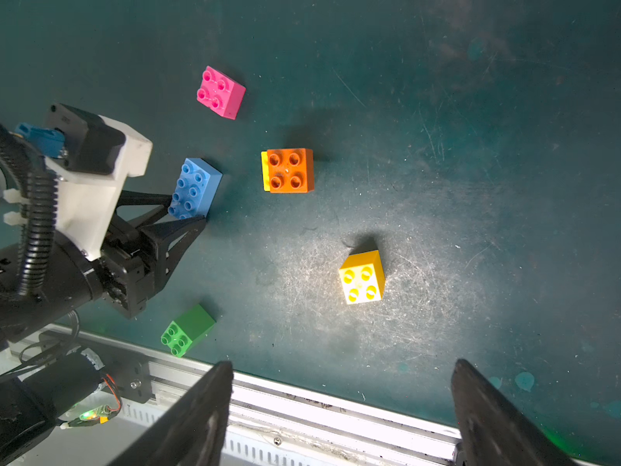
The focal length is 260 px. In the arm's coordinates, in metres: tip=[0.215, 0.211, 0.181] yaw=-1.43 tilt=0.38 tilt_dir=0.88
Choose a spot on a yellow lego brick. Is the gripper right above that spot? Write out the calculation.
Yellow lego brick: at (361, 271)
Going straight down, the gripper lands at: (379, 255)
Gap right in the picture ≈ -0.012 m
Gap up in the picture ≈ -0.007 m
Picture right, in the arm's axes = (cos(yaw), sin(yaw)) = (cos(-1.43), sin(-1.43)) = (0.140, -0.990)
Picture up, in the arm's axes = (-sin(yaw), cos(yaw)) = (0.990, 0.140)
Move = gap right × picture right + gap up × picture up = -0.012 × (0.140, -0.990) + (-0.007) × (0.990, 0.140) = (-0.009, 0.011) m
Target = tip + move = (0.215, 0.211) + (-0.009, 0.011) = (0.206, 0.222) m
Length of the move = √((-0.009)² + 0.011²) = 0.014 m
Lined up (within 0.02 m)? 0.014 < 0.02, so yes
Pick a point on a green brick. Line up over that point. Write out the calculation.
Green brick: at (193, 324)
Going straight down, the gripper lands at: (379, 255)
Gap right in the picture ≈ -0.213 m
Gap up in the picture ≈ -0.094 m
Picture right, in the arm's axes = (cos(yaw), sin(yaw)) = (cos(-1.43), sin(-1.43)) = (0.140, -0.990)
Picture up, in the arm's axes = (-sin(yaw), cos(yaw)) = (0.990, 0.140)
Move = gap right × picture right + gap up × picture up = -0.213 × (0.140, -0.990) + (-0.094) × (0.990, 0.140) = (-0.123, 0.198) m
Target = tip + move = (0.215, 0.211) + (-0.123, 0.198) = (0.092, 0.409) m
Length of the move = √((-0.123)² + 0.198²) = 0.233 m
Lined up before the move (within 0.02 m)? 0.233 ≥ 0.02, so no
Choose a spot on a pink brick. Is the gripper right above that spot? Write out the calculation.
Pink brick: at (218, 93)
Going straight down, the gripper lands at: (379, 255)
Gap right in the picture ≈ -0.156 m
Gap up in the picture ≈ 0.139 m
Picture right, in the arm's axes = (cos(yaw), sin(yaw)) = (cos(-1.43), sin(-1.43)) = (0.140, -0.990)
Picture up, in the arm's axes = (-sin(yaw), cos(yaw)) = (0.990, 0.140)
Move = gap right × picture right + gap up × picture up = -0.156 × (0.140, -0.990) + 0.139 × (0.990, 0.140) = (0.116, 0.174) m
Target = tip + move = (0.215, 0.211) + (0.116, 0.174) = (0.331, 0.385) m
Length of the move = √(0.116² + 0.174²) = 0.209 m
Lined up (within 0.02 m)? 0.209 ≥ 0.02, so no
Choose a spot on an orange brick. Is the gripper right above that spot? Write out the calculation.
Orange brick: at (288, 167)
Going straight down, the gripper lands at: (379, 255)
Gap right in the picture ≈ -0.068 m
Gap up in the picture ≈ 0.073 m
Picture right, in the arm's axes = (cos(yaw), sin(yaw)) = (cos(-1.43), sin(-1.43)) = (0.140, -0.990)
Picture up, in the arm's axes = (-sin(yaw), cos(yaw)) = (0.990, 0.140)
Move = gap right × picture right + gap up × picture up = -0.068 × (0.140, -0.990) + 0.073 × (0.990, 0.140) = (0.063, 0.078) m
Target = tip + move = (0.215, 0.211) + (0.063, 0.078) = (0.278, 0.289) m
Length of the move = √(0.063² + 0.078²) = 0.100 m
Lined up (within 0.02 m)? 0.100 ≥ 0.02, so no
